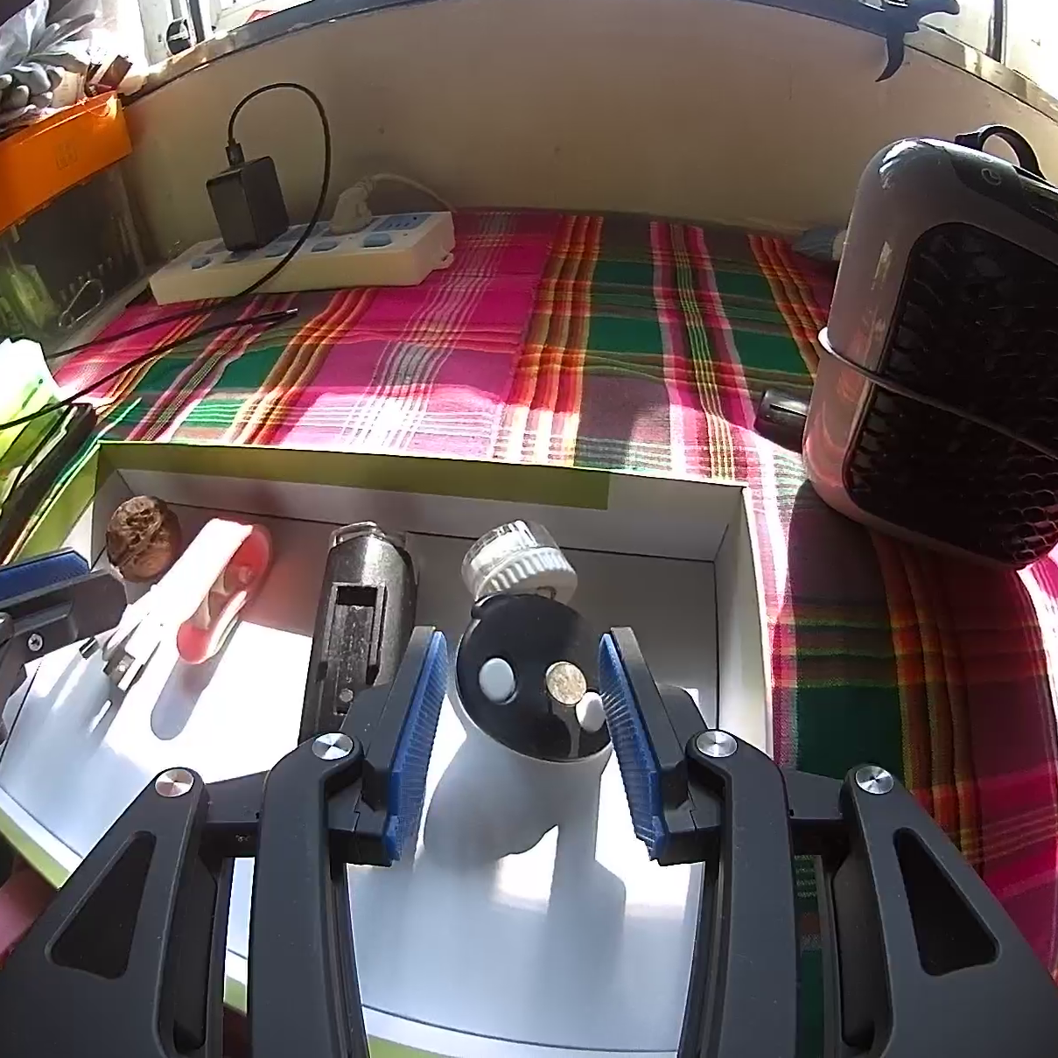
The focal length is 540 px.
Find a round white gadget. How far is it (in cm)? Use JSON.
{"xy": [514, 557], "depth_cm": 13.4}
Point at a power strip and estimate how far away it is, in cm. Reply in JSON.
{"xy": [402, 246], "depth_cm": 29.5}
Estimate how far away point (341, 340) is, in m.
0.27
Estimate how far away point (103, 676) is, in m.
0.14
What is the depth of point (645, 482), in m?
0.14
